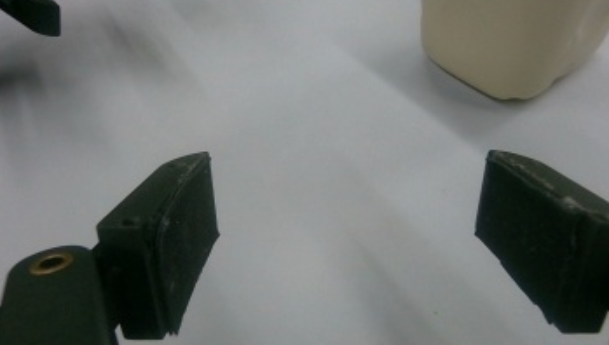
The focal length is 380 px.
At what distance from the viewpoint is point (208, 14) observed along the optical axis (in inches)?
13.14

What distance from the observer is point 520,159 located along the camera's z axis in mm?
91

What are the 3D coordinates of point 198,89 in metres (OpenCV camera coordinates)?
(-0.075, -0.059, 0.274)

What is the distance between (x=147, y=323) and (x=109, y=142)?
0.719 feet

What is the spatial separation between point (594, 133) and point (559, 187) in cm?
14.2

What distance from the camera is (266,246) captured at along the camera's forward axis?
0.187 metres

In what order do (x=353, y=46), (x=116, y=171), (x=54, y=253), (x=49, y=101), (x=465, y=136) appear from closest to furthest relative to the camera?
(x=54, y=253), (x=465, y=136), (x=116, y=171), (x=353, y=46), (x=49, y=101)

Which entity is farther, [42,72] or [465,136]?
[42,72]

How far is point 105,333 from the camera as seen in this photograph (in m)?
0.054

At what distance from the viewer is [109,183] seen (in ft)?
0.781

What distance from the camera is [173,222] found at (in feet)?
0.257

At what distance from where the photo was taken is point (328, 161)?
0.689 ft

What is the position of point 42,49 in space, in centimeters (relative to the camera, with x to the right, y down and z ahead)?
(-24.1, -11.3, 36.2)

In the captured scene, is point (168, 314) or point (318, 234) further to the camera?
point (318, 234)

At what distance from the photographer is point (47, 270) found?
66 mm

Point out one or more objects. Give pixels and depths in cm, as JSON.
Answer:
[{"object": "cream square-sided cup", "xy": [524, 30], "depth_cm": 16.7}]

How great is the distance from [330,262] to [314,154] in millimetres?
66

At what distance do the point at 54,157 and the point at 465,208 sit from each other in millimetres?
263
